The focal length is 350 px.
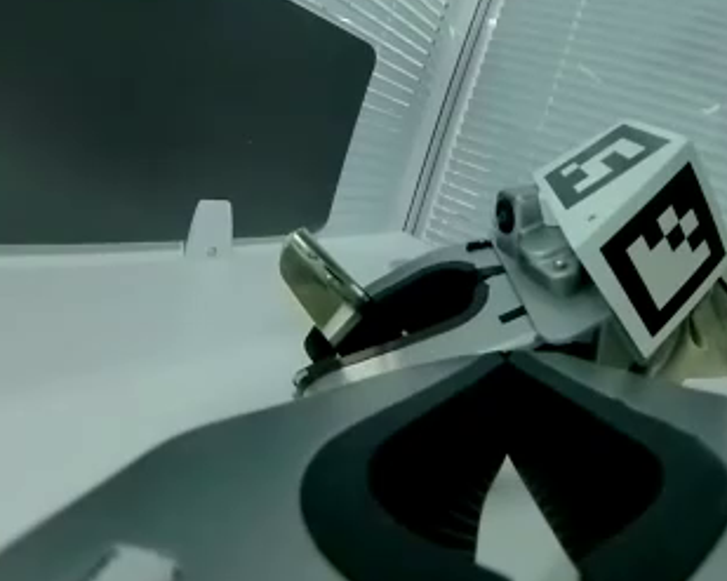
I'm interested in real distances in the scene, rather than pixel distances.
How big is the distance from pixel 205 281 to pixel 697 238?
37.0cm

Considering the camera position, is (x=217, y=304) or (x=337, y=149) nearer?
(x=217, y=304)

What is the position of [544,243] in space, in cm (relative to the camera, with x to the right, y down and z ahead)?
(7.4, -1.7, 13.6)

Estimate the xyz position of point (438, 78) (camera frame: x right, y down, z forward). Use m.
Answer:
(0.108, -0.362, 0.538)

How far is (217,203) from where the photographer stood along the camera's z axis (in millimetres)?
359

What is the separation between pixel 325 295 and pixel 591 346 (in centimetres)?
11.2

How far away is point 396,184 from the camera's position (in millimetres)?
613

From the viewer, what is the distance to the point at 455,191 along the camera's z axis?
1.996 ft

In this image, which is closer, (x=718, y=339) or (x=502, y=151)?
(x=718, y=339)

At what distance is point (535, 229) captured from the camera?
0.482ft

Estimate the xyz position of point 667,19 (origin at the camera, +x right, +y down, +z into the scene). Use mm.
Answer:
(423, -394, 286)

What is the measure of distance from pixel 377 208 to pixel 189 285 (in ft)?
1.174

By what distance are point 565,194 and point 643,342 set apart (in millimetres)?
70

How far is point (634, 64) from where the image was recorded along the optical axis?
344 millimetres

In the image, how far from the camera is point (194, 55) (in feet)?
0.868

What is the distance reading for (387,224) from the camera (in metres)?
0.640

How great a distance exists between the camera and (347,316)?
168 mm

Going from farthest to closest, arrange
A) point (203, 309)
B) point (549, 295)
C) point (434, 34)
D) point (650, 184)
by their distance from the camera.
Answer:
point (434, 34)
point (203, 309)
point (549, 295)
point (650, 184)

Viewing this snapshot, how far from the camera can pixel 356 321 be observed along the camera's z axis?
17.0cm

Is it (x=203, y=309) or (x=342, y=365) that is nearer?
(x=342, y=365)

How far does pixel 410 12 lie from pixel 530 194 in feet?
1.584

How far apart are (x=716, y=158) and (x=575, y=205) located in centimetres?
45.1

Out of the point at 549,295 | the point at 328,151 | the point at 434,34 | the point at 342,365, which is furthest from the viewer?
the point at 434,34
